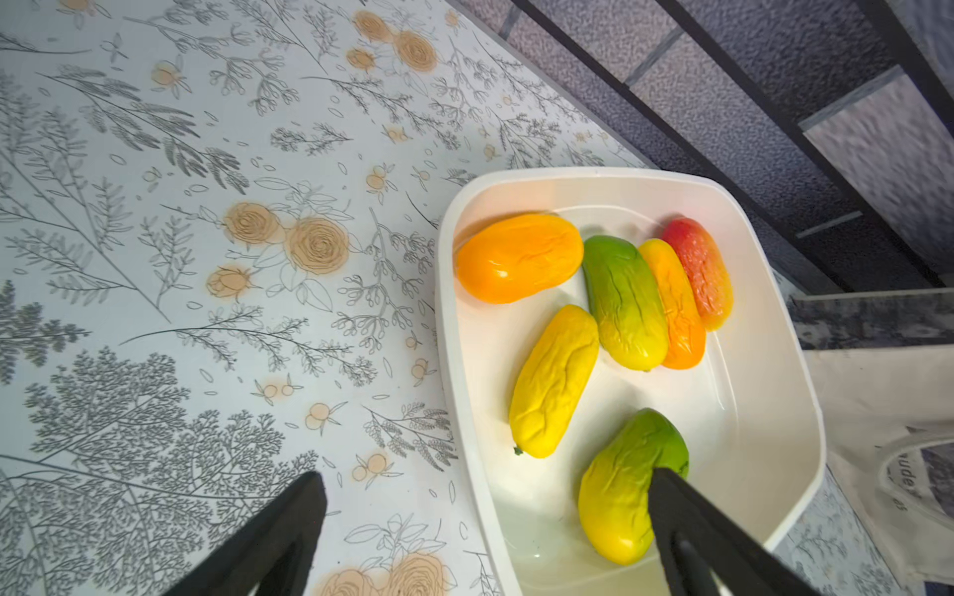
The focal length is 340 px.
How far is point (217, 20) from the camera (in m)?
0.24
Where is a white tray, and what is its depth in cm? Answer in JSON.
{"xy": [740, 404], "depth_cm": 36.7}
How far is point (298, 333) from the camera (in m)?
0.21
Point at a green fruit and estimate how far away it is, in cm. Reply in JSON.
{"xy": [627, 311], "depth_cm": 29.3}
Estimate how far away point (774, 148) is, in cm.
41.3
